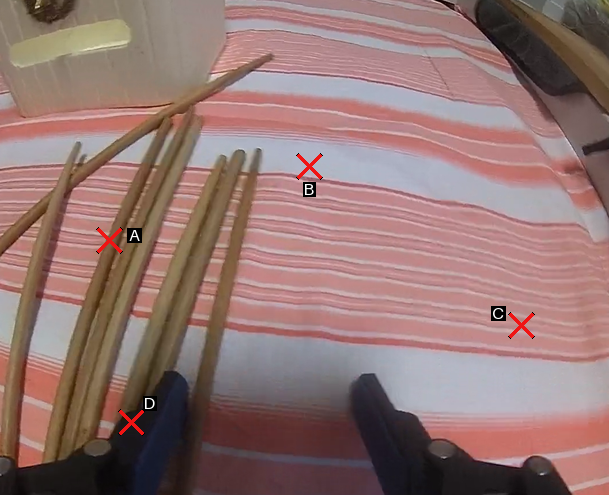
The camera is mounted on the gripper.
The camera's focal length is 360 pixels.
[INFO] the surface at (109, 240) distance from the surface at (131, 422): 9 cm
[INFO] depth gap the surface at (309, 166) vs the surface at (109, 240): 4 cm
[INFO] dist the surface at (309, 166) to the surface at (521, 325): 13 cm
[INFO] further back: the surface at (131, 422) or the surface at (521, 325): the surface at (521, 325)
